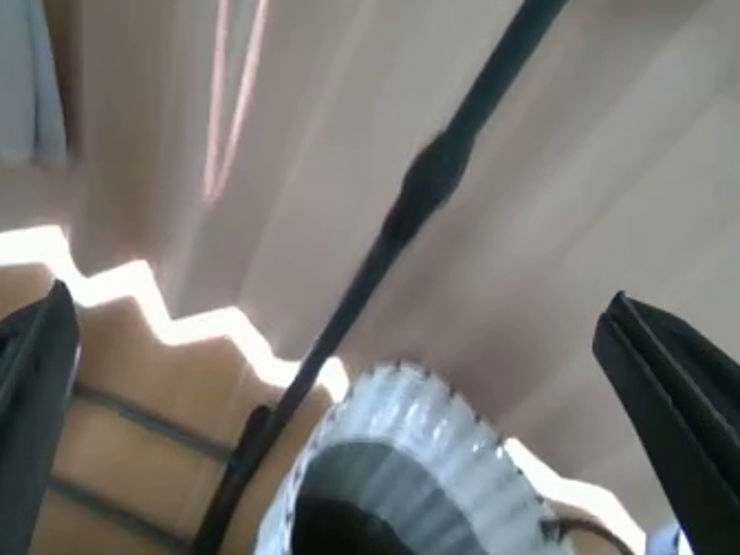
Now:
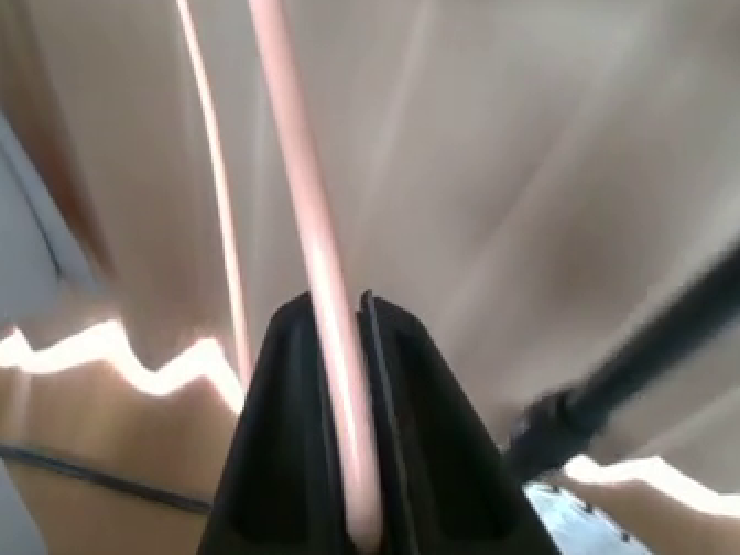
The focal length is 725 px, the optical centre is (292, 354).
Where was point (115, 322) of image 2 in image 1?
[59, 228]
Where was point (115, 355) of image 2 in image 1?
[53, 260]
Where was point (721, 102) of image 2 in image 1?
[587, 63]
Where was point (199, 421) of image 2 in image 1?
[121, 337]
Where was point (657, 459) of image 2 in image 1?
[515, 440]
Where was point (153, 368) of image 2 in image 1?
[87, 275]
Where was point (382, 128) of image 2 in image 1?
[333, 43]
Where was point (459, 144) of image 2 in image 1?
[391, 69]
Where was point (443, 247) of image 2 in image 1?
[365, 177]
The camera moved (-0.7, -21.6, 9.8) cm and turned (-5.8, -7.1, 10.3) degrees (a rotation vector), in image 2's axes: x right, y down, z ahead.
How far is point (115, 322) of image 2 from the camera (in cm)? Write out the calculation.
Match in image 1: (59, 228)
Lens distortion: small
Corrected for the turn = (59, 228) rotated by (5.8, 7.1, -10.3) degrees = (126, 192)
Parallax in y = 192 - 322 = -130 px
Pixels from centre = 192 - 354 = -162 px
Depth = (focal length * move down - pixels from centre * move ahead) / parallax = (725 * (-21.6) - (-162) * 9.8) / (-130) = (-15660 - (-1587.6)) / (-130) = -14072.4 / (-130) = 108.2 cm
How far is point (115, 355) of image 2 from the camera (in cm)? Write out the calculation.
Match in image 1: (53, 260)
Lens distortion: small
Corrected for the turn = (53, 260) rotated by (5.8, 7.1, -10.3) degrees = (127, 225)
Parallax in y = 225 - 355 = -130 px
Pixels from centre = 225 - 354 = -129 px
Depth = (focal length * move down - pixels from centre * move ahead) / parallax = (725 * (-21.6) - (-129) * 9.8) / (-130) = (-15660 - (-1264.2)) / (-130) = -14395.8 / (-130) = 110.7 cm
